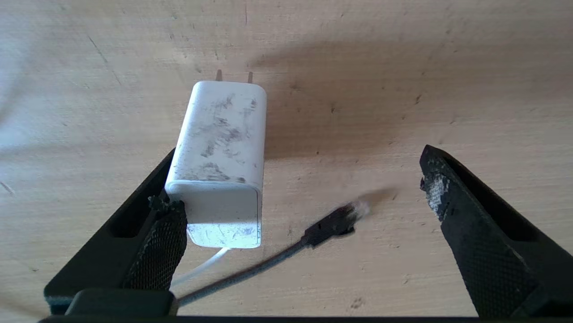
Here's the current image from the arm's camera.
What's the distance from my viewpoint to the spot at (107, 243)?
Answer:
0.069 metres.
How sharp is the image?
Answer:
The image is somewhat soft and grainy, but the main objects can still be made out.
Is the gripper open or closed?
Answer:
It is open.
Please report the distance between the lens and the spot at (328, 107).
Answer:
0.157 metres.
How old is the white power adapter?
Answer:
The photo can't show how old the adapter is.
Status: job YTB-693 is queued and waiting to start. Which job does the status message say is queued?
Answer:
YTB-693
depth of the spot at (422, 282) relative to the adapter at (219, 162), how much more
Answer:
0.138 metres.
